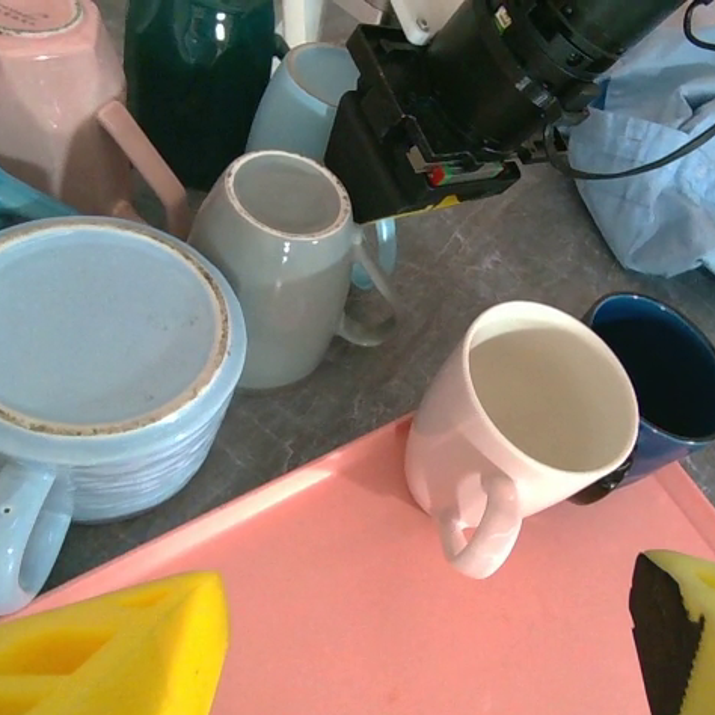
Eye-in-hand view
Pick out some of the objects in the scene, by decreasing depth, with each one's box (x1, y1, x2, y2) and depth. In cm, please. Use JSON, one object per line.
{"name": "dark green mug", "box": [124, 0, 287, 190], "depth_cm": 30.4}
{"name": "light pink mug", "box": [406, 302, 638, 579], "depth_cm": 27.6}
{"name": "gray mug", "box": [189, 151, 398, 389], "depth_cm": 24.4}

